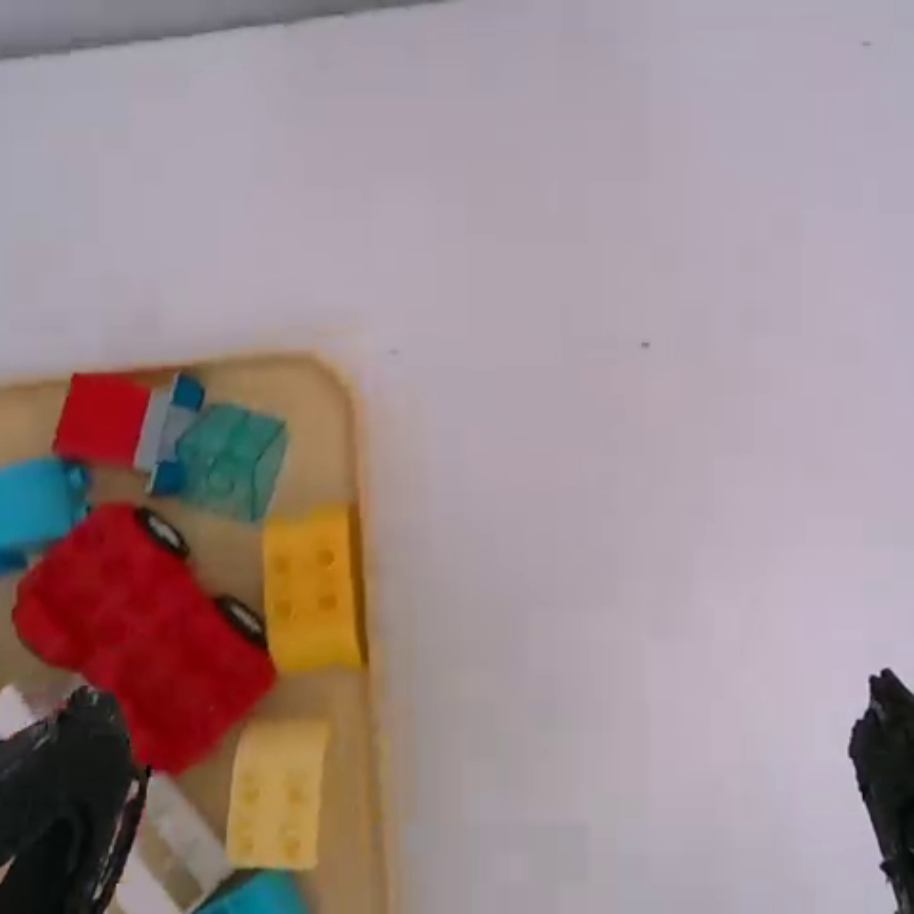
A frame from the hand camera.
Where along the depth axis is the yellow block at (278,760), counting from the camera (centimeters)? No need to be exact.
~26 centimeters.
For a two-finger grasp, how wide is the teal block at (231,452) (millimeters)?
~40 millimeters.
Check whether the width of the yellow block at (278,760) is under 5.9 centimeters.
Yes.
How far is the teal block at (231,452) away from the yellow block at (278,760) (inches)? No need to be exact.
~5 inches.
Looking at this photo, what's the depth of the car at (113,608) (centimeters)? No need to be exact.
~27 centimeters.
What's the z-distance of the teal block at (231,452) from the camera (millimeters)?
~297 millimeters.
